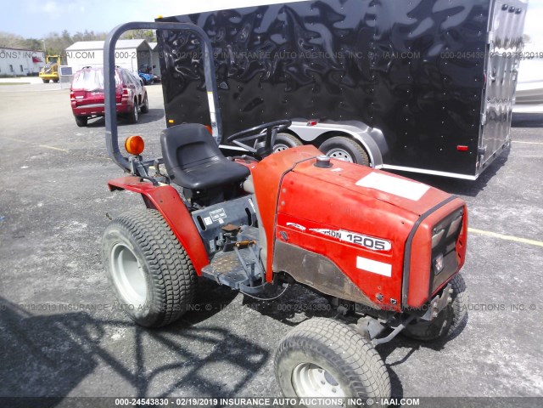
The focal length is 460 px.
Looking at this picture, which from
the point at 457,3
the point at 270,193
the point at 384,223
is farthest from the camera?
the point at 457,3

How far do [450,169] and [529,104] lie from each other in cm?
667

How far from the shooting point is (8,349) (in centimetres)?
308

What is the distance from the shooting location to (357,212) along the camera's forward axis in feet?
7.74

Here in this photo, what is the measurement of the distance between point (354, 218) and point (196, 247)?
1215 millimetres

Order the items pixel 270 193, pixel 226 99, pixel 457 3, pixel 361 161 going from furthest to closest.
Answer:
pixel 226 99, pixel 361 161, pixel 457 3, pixel 270 193

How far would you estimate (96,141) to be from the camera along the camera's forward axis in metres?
10.5

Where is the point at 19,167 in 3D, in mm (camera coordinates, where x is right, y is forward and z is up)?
(-4434, 8148, 651)

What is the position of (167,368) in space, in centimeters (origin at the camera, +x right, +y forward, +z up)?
(-65, 288, -102)

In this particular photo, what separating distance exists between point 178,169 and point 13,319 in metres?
1.65

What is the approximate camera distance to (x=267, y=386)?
274 centimetres

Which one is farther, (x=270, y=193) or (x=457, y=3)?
(x=457, y=3)

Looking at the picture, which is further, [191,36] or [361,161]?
[191,36]

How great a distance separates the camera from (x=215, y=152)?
12.5 feet

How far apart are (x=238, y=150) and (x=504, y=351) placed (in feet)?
19.6

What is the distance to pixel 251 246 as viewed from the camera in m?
3.11

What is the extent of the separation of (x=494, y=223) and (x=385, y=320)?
3.23 m

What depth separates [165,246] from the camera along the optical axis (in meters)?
3.06

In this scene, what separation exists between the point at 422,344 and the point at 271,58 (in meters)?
4.97

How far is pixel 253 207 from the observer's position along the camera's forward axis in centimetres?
354

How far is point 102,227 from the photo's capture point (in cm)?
519

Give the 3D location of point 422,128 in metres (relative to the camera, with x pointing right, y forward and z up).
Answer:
(1.91, 5.86, 0.95)
